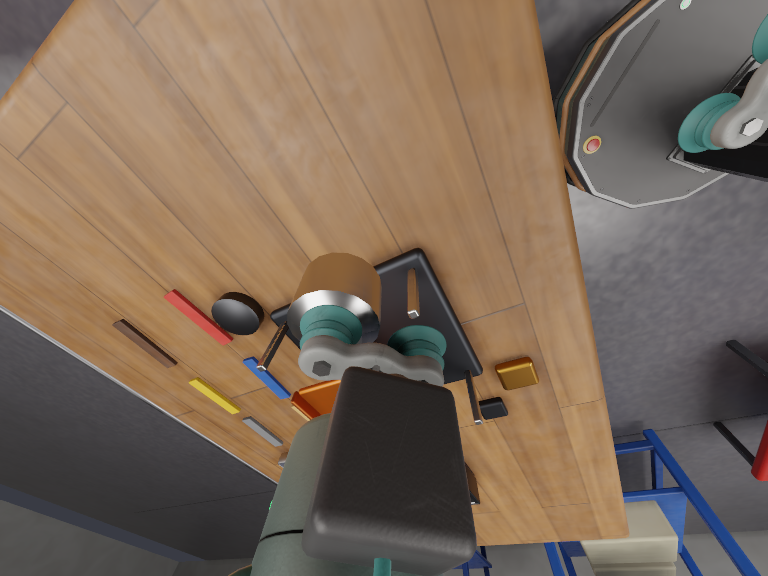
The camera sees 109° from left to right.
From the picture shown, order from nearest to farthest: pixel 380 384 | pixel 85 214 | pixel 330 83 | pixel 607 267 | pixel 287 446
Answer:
1. pixel 380 384
2. pixel 330 83
3. pixel 85 214
4. pixel 287 446
5. pixel 607 267

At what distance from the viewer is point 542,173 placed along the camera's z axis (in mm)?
320

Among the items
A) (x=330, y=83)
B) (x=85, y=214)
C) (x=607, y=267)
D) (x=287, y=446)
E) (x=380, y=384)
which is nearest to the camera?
(x=380, y=384)

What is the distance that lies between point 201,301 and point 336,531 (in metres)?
0.524

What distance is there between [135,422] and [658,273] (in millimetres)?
3966

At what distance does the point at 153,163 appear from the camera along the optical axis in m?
0.348

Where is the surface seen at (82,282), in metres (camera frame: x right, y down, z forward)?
(-0.515, -0.009, 0.469)

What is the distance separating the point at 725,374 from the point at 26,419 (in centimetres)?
557.8

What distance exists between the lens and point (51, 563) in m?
4.390

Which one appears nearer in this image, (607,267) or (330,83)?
(330,83)

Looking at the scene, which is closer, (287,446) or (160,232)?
(160,232)

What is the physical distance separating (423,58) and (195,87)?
9.67 inches

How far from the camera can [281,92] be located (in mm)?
295

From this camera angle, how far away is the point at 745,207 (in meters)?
1.104

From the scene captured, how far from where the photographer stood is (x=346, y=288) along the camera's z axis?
14.2 centimetres

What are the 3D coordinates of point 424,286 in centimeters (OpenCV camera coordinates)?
(5.8, -0.2, 39.4)

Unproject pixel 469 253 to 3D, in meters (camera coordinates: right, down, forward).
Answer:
(0.119, -0.048, 0.384)

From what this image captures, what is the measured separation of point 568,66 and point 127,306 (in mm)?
1377

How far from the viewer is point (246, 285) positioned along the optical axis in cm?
44.6

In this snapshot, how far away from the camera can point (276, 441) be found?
28.08 inches

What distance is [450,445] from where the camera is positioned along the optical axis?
64mm

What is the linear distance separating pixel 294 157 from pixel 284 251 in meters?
0.133

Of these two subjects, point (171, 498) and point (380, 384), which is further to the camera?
point (171, 498)
